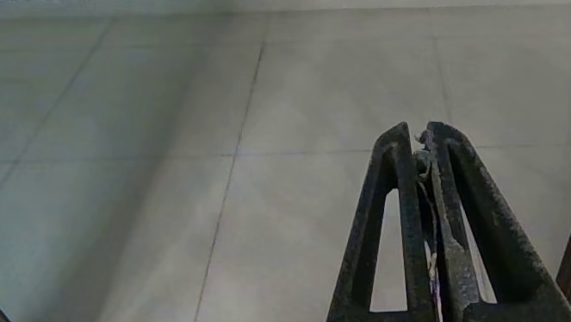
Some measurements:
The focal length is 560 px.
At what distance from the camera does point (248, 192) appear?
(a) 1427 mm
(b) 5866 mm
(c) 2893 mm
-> a
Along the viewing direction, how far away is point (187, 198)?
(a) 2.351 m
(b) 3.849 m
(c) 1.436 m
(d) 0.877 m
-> c
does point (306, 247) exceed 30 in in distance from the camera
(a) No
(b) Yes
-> b
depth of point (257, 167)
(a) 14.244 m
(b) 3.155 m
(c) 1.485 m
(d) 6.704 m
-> c
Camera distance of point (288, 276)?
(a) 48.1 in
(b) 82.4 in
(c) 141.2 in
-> a
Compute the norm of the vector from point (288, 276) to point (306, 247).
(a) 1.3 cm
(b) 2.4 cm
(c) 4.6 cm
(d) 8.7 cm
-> d
